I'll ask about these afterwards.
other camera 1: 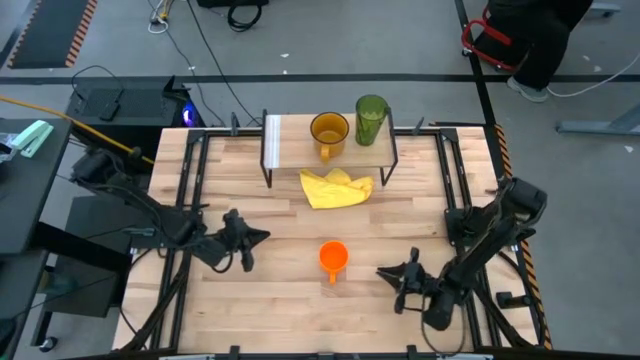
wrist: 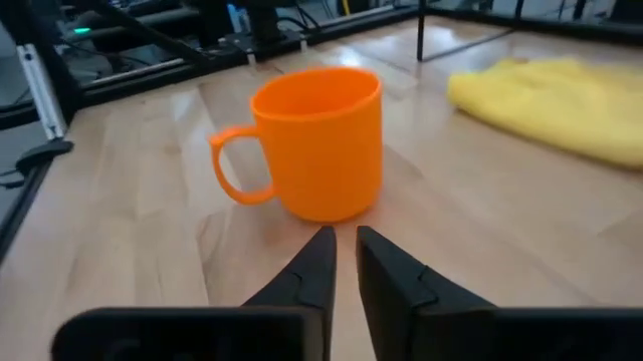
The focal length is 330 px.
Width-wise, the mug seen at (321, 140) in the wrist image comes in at 0.111 m.
